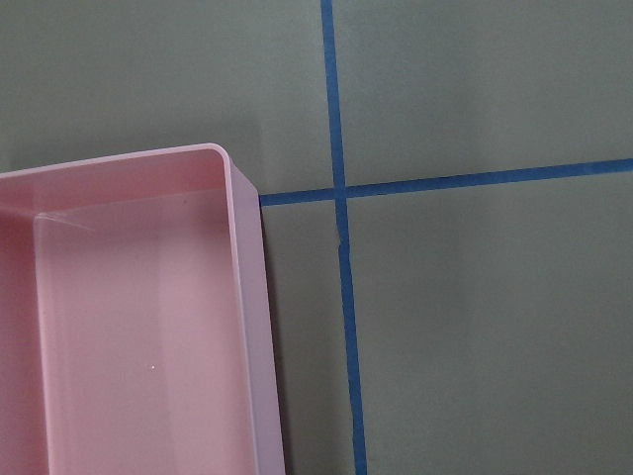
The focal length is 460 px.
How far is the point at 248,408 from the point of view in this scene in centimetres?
29.4

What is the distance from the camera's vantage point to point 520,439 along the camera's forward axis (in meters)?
0.370

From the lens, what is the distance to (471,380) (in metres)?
0.377

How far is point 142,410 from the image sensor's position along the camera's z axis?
1.347 feet

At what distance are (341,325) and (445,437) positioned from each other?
12.5 centimetres

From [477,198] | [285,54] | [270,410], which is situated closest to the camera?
[270,410]

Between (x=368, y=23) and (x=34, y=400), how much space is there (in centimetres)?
45.5

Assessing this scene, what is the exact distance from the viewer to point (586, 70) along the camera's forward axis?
380 millimetres

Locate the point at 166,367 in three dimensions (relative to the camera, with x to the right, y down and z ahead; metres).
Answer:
(-0.135, 0.118, 0.410)

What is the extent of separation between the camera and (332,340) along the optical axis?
394 mm

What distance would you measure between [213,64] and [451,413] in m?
0.372

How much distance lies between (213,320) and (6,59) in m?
0.336

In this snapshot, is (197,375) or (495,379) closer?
(495,379)

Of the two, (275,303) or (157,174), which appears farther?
(275,303)

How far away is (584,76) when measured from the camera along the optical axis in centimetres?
38.0

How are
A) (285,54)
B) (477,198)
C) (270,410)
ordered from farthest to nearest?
(285,54)
(477,198)
(270,410)

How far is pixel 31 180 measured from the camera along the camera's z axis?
13.63 inches

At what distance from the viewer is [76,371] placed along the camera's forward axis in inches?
16.59

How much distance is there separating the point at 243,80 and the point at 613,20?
1.048 ft

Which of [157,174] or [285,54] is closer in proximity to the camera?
[157,174]

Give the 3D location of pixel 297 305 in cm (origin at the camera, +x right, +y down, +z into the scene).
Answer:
(-1.8, 6.1, 40.0)

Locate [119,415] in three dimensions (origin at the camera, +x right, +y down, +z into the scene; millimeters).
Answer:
(-180, 162, 413)

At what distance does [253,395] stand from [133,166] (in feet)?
0.611
